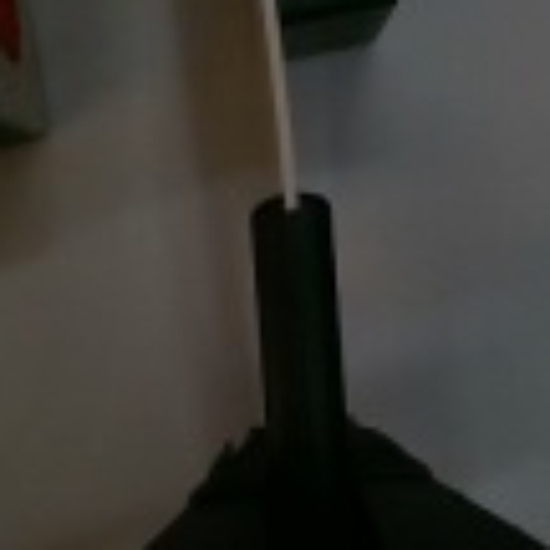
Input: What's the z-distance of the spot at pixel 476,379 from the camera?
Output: 171 mm
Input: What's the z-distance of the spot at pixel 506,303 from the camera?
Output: 171 mm
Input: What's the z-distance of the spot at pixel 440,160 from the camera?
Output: 170 mm
